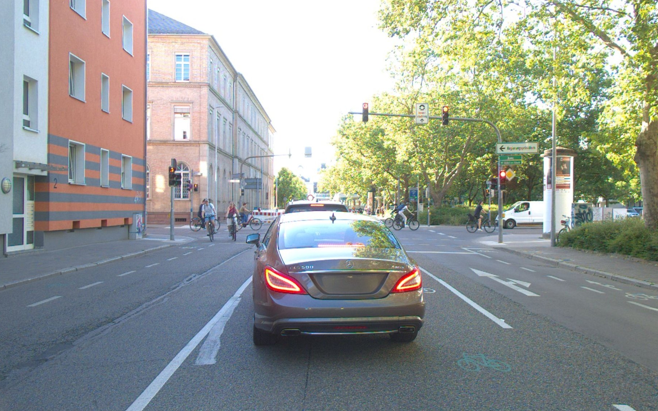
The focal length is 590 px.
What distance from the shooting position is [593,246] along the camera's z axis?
64.4ft

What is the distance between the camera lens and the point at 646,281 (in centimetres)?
1268

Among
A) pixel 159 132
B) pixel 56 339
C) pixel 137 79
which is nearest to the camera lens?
pixel 56 339

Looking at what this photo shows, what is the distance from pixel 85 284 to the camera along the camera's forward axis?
39.1ft

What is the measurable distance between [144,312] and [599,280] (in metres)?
9.88

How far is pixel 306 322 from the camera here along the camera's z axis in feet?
18.3

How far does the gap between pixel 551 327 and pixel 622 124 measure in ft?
41.4

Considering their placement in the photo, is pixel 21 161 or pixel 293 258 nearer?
pixel 293 258

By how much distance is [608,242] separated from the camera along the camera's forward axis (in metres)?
18.6

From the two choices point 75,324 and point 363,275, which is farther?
point 75,324

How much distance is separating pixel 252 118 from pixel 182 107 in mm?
25037

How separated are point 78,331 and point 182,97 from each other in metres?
38.7

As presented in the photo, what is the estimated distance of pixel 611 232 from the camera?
19.2 m

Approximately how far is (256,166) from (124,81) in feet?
158

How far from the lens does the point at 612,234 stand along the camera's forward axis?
1882cm

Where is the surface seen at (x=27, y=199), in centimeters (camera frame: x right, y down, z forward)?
(-894, -17, 1755)

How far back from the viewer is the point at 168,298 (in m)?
10.2

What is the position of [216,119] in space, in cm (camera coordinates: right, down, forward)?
(-857, -627, 4474)

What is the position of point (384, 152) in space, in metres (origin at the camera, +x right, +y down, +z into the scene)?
(6.15, -5.61, 65.08)

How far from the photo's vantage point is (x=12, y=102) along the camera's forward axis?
1580 centimetres

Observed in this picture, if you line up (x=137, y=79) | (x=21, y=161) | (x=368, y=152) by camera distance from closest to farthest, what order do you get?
1. (x=21, y=161)
2. (x=137, y=79)
3. (x=368, y=152)

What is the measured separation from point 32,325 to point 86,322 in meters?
0.66

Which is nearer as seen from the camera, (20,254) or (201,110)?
(20,254)
